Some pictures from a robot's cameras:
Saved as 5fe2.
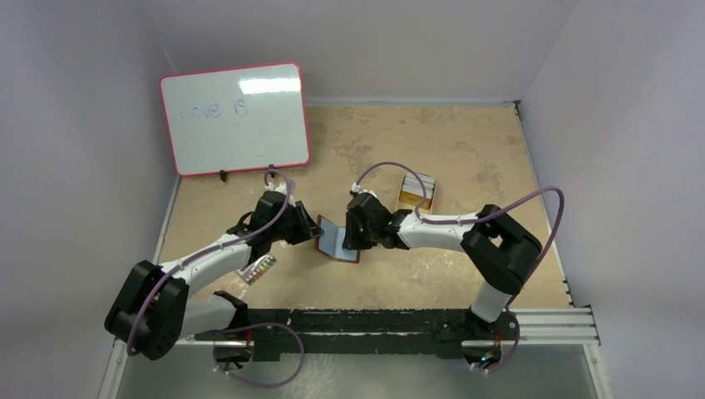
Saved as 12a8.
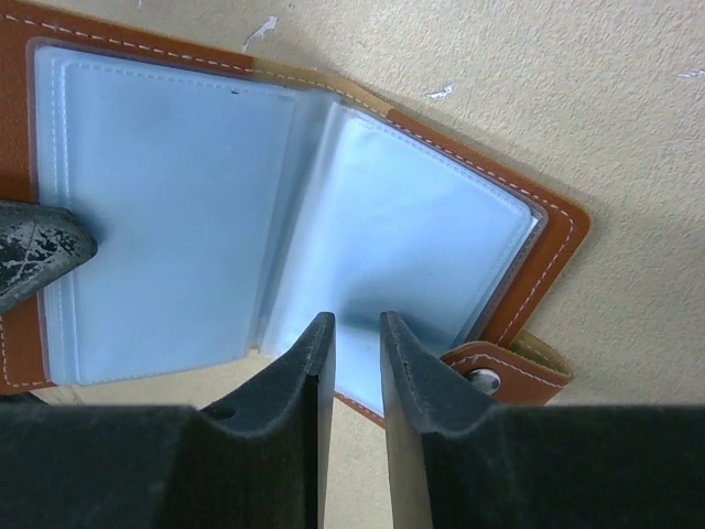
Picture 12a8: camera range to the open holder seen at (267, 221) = 0.144 m.
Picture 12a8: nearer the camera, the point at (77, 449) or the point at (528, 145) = The point at (77, 449).
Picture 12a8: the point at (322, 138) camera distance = 0.138 m.
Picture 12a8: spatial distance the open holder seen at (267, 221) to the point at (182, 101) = 0.042 m.
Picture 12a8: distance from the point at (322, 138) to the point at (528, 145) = 0.056 m.
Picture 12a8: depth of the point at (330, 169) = 0.141 m.
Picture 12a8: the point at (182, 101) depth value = 0.114 m.
